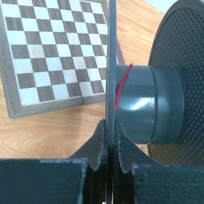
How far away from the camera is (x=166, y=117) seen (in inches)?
5.95

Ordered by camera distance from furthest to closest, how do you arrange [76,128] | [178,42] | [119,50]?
1. [119,50]
2. [76,128]
3. [178,42]

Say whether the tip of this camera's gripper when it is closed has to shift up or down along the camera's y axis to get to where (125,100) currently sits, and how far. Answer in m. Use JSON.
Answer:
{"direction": "up", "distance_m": 0.020}

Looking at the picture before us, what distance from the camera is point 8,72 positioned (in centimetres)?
35.1

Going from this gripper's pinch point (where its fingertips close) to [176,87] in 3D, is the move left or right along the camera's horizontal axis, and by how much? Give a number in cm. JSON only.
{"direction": "right", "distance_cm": 5.7}

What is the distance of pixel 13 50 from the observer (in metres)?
0.37

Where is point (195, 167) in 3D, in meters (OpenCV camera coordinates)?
(0.018, 0.012, 0.034)

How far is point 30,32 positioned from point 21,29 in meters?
0.02

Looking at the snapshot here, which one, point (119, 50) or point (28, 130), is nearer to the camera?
point (28, 130)

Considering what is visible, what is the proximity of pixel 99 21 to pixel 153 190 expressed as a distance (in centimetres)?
50.6

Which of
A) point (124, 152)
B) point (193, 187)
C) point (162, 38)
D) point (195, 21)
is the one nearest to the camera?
point (193, 187)

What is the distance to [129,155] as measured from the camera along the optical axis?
0.08 meters

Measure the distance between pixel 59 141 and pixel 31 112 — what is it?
83mm

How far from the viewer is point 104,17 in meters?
0.49

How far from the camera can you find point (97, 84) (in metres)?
0.43

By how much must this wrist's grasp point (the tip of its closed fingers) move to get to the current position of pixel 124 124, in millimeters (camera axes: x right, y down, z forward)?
(12, -1, 1)

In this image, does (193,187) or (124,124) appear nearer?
(193,187)

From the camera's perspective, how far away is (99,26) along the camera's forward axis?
1.566 feet

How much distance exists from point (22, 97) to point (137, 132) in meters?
0.27

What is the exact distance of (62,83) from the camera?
392 millimetres

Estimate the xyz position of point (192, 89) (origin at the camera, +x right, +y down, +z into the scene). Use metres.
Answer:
(0.071, -0.010, 0.141)

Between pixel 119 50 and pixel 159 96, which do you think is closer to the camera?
pixel 159 96

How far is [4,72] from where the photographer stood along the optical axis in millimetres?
348

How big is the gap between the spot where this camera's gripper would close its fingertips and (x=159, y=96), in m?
0.05

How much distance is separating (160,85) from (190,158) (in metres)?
0.06

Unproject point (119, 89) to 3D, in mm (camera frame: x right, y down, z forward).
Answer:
(14, -10, 151)

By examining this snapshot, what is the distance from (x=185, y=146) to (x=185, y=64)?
69 millimetres
